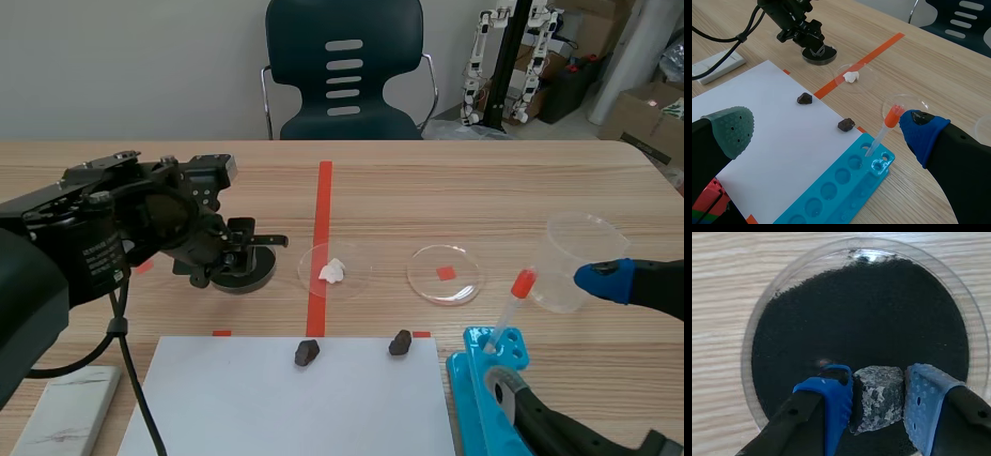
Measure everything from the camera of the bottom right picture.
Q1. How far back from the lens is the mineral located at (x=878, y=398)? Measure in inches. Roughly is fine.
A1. 6 inches

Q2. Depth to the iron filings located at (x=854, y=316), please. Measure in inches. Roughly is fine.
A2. 5 inches

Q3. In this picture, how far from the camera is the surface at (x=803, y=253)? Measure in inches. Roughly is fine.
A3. 5 inches

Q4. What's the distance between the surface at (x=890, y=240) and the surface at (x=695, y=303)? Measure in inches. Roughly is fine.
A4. 3 inches

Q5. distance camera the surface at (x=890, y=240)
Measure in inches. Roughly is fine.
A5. 5 inches

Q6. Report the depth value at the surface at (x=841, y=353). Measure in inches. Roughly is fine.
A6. 5 inches

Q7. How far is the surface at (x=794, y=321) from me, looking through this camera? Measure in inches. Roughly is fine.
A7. 5 inches

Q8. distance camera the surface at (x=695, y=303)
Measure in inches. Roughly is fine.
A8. 5 inches

